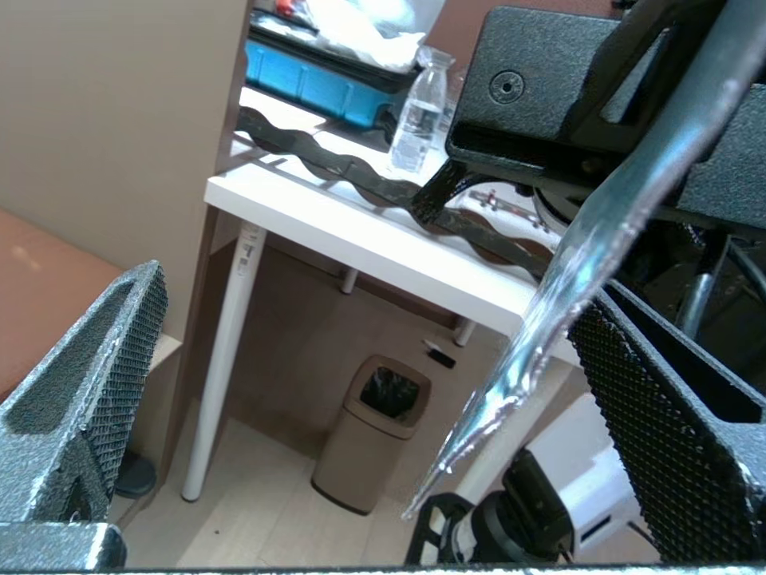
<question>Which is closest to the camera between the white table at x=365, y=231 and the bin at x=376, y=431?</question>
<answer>white table</answer>
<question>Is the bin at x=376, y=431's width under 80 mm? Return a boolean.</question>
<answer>False</answer>
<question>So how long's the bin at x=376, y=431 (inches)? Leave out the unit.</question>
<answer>13.8</answer>
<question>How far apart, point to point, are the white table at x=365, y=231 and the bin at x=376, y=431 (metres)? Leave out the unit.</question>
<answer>0.519</answer>
